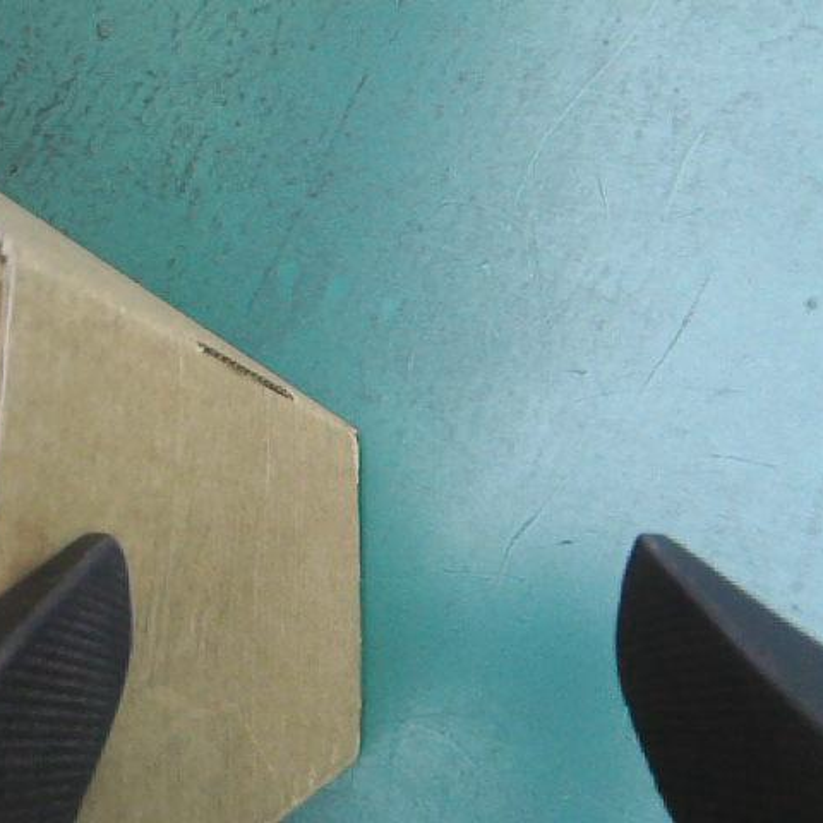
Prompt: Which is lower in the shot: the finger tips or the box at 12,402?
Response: The finger tips.

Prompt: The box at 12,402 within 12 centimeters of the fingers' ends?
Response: Yep.

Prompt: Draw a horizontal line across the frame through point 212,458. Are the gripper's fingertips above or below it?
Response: Below.

